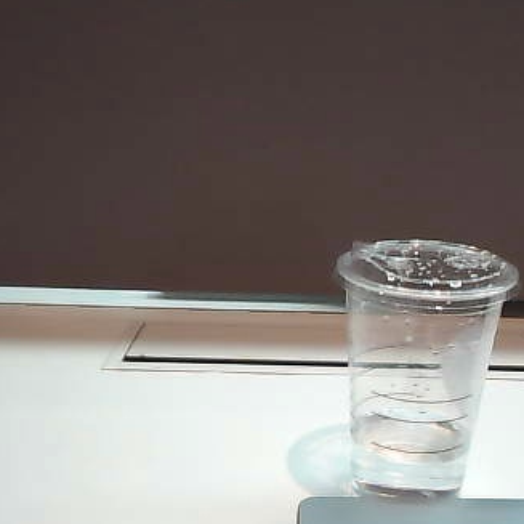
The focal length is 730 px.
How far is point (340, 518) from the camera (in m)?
0.388
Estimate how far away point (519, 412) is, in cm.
54.8
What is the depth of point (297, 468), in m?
0.466
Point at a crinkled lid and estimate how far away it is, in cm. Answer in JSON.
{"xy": [431, 271], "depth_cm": 37.4}
